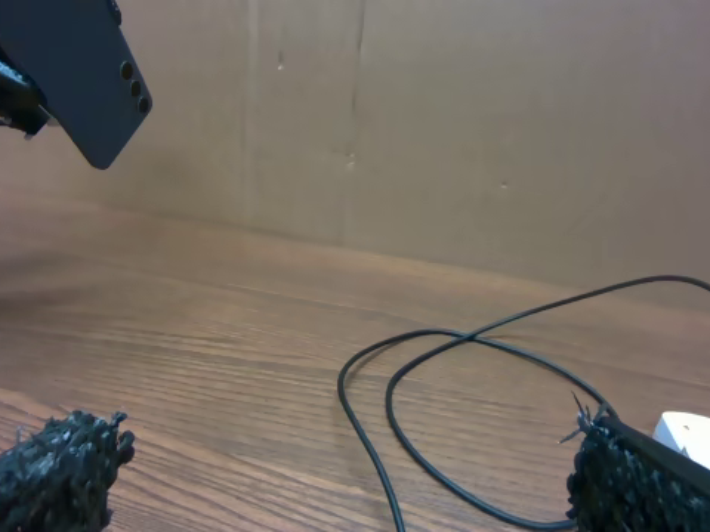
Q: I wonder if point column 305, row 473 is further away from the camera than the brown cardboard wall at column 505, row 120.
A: No.
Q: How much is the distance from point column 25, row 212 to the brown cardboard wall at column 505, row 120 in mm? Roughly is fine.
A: About 668 mm.
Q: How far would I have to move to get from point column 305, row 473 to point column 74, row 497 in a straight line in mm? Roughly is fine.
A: About 254 mm.
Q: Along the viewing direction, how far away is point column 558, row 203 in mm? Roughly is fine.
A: About 582 mm.
